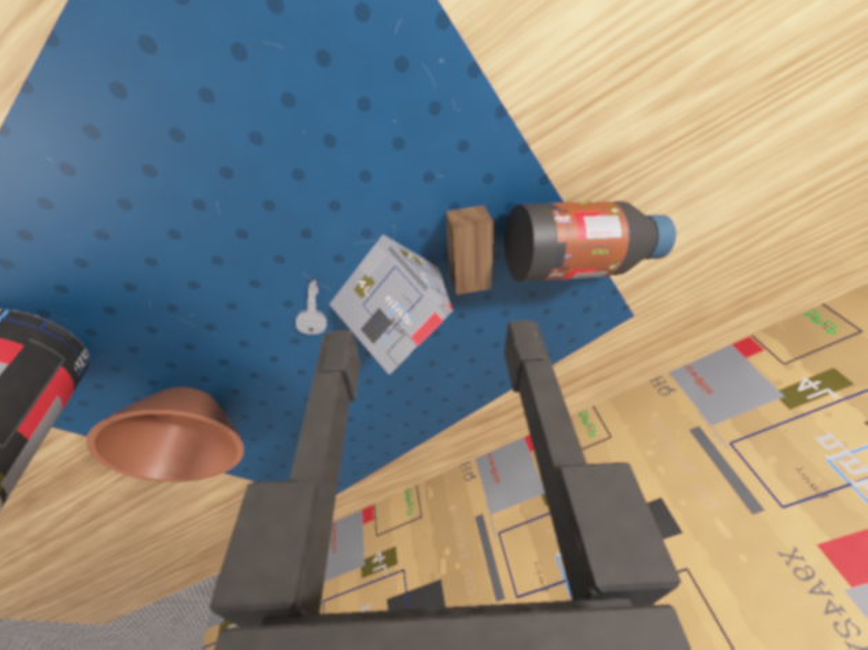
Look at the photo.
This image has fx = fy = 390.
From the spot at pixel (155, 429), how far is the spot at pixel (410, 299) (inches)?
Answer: 10.1
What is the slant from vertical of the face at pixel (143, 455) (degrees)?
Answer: 33
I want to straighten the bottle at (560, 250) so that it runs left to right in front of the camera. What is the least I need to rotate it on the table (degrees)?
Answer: 4
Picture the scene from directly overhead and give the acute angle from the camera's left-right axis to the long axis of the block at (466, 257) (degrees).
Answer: 86
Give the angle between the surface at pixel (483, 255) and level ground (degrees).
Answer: 0
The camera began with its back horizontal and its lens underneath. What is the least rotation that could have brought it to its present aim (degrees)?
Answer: 44
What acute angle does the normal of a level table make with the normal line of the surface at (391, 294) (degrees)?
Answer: 45
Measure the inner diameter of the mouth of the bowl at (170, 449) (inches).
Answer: 3.8
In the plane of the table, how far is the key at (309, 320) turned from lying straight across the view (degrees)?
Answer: 75
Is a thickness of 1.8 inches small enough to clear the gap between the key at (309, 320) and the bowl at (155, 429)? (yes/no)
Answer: Yes
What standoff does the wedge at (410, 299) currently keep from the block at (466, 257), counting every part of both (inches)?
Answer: 0.3
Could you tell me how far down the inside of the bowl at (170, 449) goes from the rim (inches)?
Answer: 1.4
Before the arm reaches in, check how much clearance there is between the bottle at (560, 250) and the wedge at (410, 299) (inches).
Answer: 1.8
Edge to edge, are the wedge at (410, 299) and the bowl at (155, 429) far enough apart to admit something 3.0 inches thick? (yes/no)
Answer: Yes
